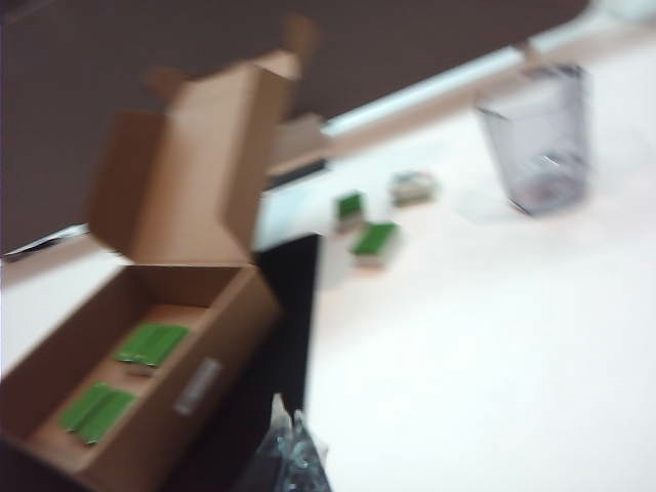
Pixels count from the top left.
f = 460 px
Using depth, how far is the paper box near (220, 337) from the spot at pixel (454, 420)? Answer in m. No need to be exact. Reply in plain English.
The vector from the paper box near (220, 337) to the spot at pixel (454, 420) has a length of 0.18 metres.

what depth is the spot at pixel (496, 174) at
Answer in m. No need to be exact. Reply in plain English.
In this image, the depth of the spot at pixel (496, 174) is roughly 0.47 metres.

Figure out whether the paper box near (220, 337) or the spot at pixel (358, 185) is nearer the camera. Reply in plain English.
Between the spot at pixel (358, 185) and the paper box near (220, 337), the one that comes first in depth is the paper box near (220, 337).

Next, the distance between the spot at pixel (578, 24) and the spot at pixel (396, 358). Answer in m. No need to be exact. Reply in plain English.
A straight line from the spot at pixel (578, 24) to the spot at pixel (396, 358) would be 0.62 metres long.

